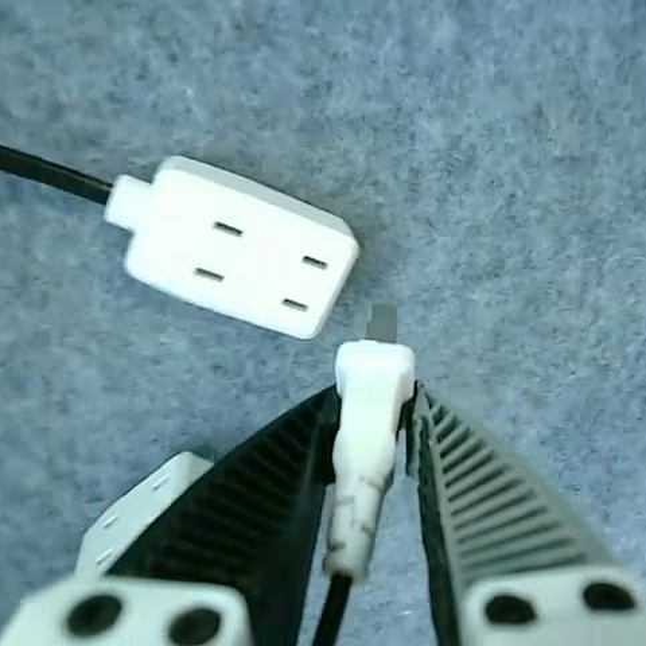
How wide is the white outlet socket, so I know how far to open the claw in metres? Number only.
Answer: 0.032
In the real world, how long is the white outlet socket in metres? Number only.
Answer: 0.056
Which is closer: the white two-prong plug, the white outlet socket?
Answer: white two-prong plug
